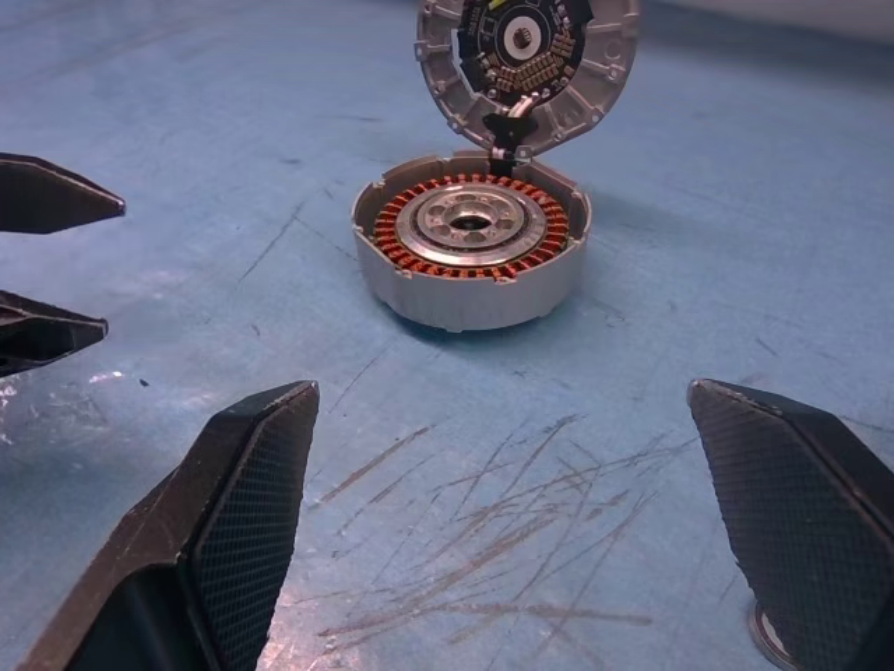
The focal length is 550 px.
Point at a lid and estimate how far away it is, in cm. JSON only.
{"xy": [489, 55], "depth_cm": 23.3}
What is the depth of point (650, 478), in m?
0.174
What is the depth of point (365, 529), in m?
0.167
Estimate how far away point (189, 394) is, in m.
0.203
